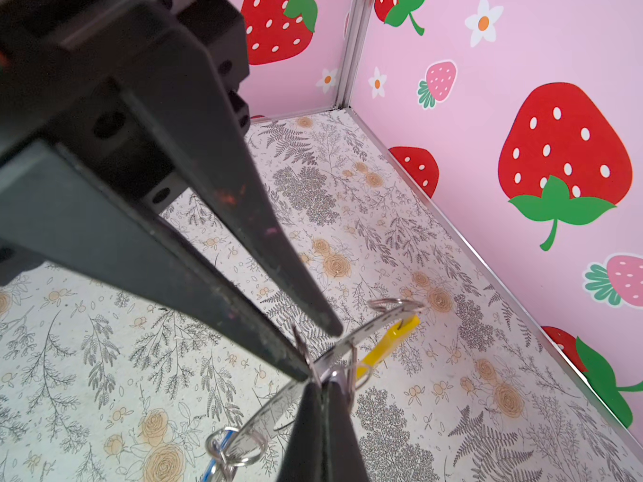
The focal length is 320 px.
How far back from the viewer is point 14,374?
369mm

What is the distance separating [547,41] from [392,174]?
12.75 inches

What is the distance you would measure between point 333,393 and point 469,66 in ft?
1.927

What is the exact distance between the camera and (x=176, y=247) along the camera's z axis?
0.241ft

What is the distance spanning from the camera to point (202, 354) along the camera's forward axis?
413 millimetres

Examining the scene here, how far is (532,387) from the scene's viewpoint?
0.458 m

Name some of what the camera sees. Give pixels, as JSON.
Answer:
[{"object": "keyring", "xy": [365, 333]}]

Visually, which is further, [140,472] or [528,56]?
[528,56]

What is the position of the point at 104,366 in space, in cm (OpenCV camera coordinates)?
(-25.8, 13.9, 38.7)

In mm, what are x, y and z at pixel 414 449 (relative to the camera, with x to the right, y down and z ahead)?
(110, 231, 392)

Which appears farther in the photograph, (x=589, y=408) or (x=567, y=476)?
(x=589, y=408)

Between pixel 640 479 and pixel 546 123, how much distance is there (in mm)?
446

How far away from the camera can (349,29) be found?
69.7 centimetres

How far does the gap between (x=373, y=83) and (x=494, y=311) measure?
0.520m

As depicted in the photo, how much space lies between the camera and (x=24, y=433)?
0.342 m

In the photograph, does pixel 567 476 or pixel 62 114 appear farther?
pixel 567 476

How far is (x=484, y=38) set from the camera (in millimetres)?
483

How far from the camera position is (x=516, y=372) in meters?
0.467
